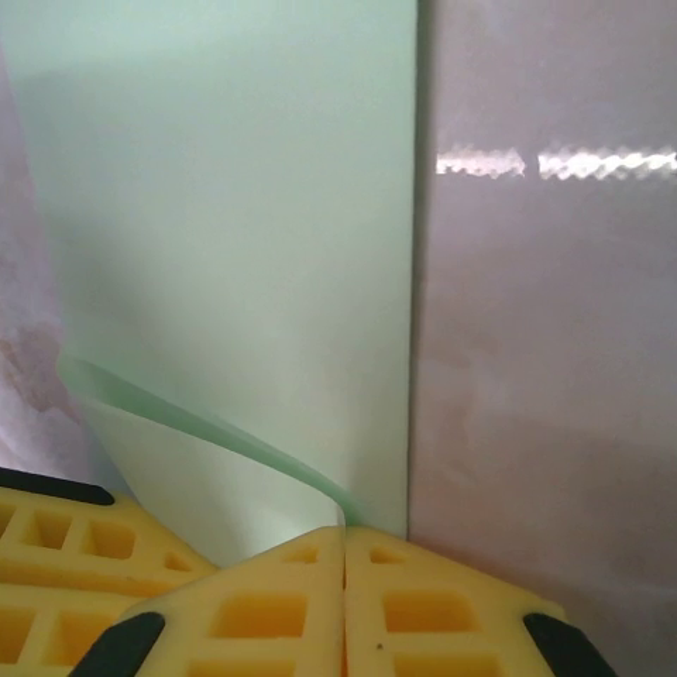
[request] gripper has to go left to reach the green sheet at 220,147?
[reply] yes
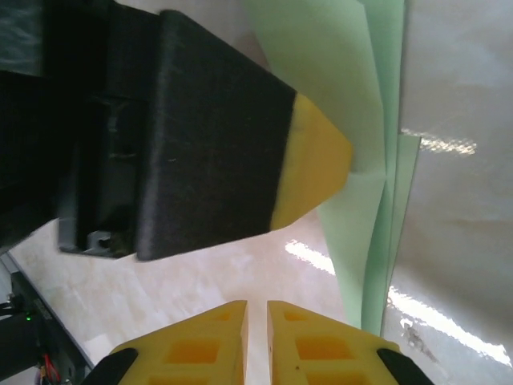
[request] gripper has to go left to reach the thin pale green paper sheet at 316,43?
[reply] no
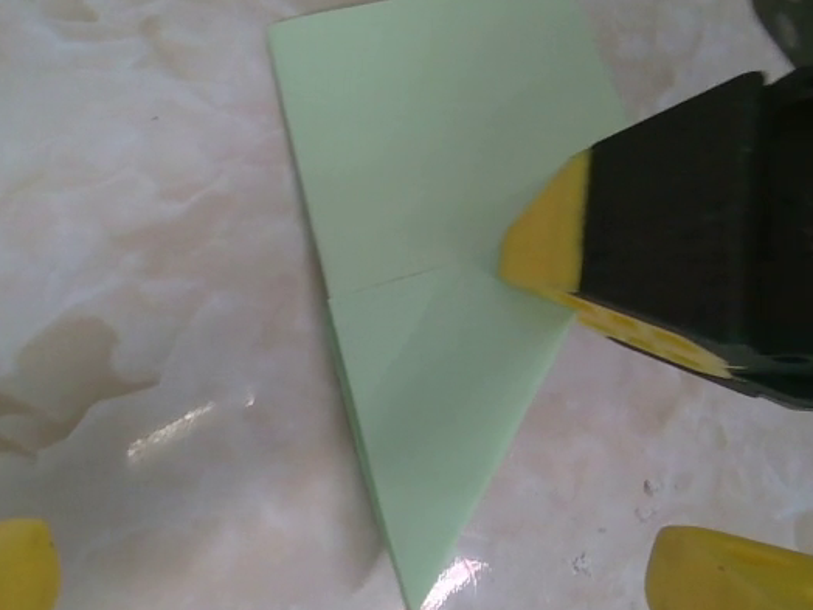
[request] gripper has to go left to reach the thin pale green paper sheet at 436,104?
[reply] no
